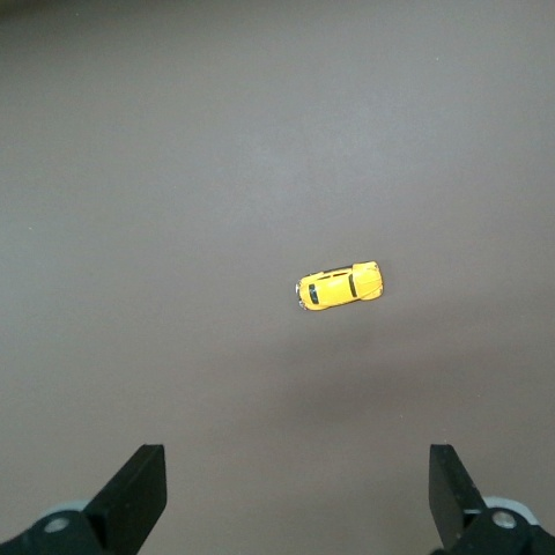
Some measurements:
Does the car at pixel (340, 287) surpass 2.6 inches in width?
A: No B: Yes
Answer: A
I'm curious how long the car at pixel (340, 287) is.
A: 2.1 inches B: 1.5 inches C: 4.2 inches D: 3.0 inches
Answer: C
